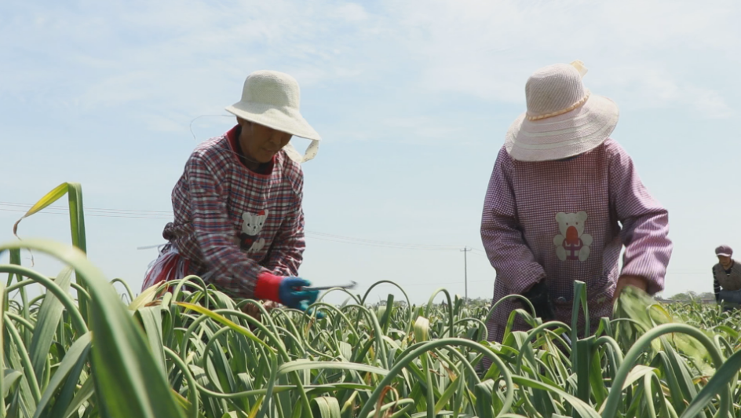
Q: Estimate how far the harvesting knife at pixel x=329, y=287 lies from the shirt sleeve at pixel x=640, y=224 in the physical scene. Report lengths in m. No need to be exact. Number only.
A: 1.0
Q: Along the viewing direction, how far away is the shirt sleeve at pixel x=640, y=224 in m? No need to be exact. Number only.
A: 3.4
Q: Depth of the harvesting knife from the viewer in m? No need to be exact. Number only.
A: 3.2
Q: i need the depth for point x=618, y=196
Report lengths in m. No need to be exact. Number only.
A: 3.5
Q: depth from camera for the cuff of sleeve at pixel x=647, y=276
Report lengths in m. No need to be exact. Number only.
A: 3.3
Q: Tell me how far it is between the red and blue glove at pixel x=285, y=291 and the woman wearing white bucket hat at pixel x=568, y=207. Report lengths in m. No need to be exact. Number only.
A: 1.0
